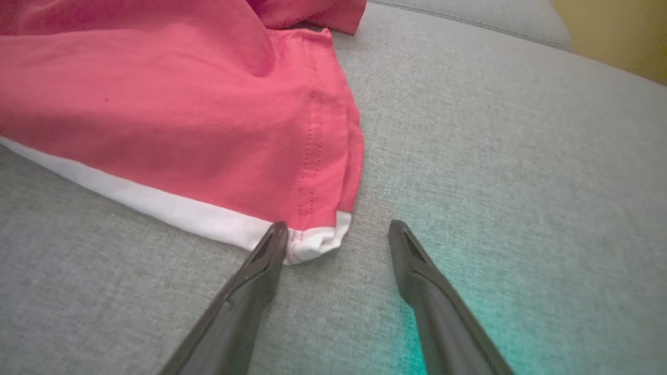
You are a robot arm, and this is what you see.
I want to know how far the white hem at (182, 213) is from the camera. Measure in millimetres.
about 100 mm
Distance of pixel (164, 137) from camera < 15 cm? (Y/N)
Y
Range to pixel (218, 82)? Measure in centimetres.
about 11.5 cm
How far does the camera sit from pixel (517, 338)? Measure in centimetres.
about 8.7 cm
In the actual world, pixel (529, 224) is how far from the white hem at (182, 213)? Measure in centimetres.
about 14.5 cm
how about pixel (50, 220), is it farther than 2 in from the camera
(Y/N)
Y
